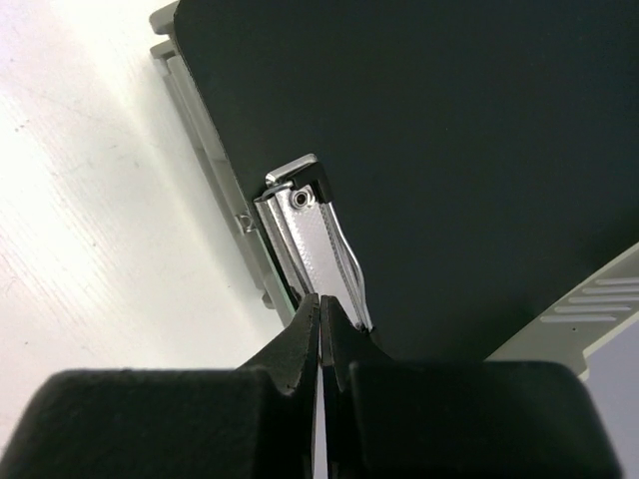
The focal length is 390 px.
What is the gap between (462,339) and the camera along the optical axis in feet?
0.748

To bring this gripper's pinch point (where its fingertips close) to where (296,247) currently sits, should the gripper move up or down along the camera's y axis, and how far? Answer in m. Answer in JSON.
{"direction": "up", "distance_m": 0.021}

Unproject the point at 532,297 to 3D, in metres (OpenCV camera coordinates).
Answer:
(0.133, 0.036, 0.249)

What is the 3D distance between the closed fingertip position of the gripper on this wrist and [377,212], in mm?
56

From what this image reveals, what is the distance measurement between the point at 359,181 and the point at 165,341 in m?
0.297

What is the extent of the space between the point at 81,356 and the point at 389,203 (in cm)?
32.8

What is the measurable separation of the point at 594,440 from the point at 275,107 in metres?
0.142

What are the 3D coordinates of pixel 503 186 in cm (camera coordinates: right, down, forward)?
(9.9, -3.1, 21.5)

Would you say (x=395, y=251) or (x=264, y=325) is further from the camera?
(x=264, y=325)

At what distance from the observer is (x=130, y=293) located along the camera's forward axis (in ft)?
1.168

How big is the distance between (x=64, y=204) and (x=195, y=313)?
0.149m

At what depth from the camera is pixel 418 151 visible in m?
0.185

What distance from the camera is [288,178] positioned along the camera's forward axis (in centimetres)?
15.6

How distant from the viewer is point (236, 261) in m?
0.387

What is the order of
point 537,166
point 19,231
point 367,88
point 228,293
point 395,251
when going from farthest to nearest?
point 228,293, point 19,231, point 537,166, point 395,251, point 367,88

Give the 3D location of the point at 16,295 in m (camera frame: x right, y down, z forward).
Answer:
(-0.254, 0.044, 0.320)

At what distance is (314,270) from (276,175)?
42 millimetres

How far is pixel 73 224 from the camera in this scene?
1.055 ft

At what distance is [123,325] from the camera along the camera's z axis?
0.361m

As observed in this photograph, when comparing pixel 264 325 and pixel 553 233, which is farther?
pixel 264 325

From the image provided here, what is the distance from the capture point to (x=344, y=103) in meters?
0.163

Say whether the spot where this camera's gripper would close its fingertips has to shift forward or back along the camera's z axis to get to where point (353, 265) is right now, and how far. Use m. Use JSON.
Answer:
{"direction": "forward", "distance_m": 0.026}

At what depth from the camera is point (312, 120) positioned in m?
0.158

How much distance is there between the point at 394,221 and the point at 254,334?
278 millimetres

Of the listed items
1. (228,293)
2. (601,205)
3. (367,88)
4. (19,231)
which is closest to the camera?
(367,88)

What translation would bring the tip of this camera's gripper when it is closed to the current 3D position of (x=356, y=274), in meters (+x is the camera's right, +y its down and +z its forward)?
(0.017, -0.009, 0.028)
